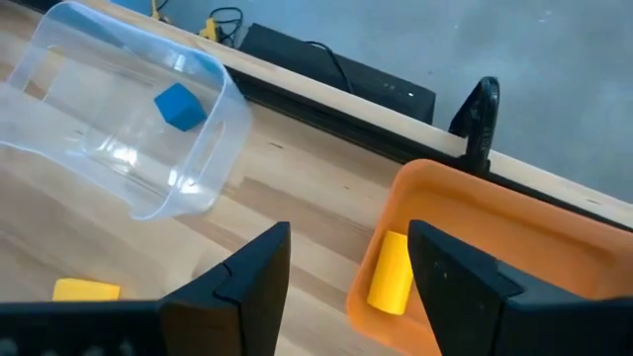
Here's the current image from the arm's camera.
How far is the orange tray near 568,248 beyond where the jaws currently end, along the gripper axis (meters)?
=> 0.130
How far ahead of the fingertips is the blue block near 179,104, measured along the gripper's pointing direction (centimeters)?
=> 21.3
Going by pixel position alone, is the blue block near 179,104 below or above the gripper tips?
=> above
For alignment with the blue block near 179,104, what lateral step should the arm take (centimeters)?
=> 14.7 to the left
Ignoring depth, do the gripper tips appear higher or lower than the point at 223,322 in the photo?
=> higher
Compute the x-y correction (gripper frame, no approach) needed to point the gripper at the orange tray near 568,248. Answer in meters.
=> 0.191 to the right, 0.090 down
